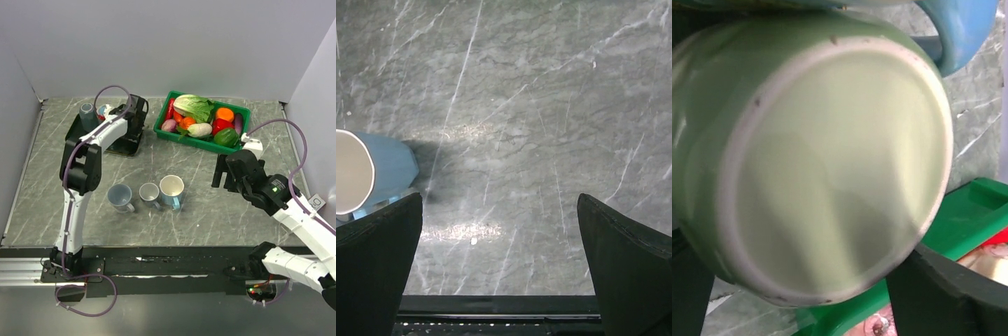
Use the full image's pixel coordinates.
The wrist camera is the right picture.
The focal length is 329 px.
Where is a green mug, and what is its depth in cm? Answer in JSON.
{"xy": [823, 163], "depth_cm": 7.9}
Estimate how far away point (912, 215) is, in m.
0.099
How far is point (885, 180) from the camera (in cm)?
9.0
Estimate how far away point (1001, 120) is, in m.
0.298
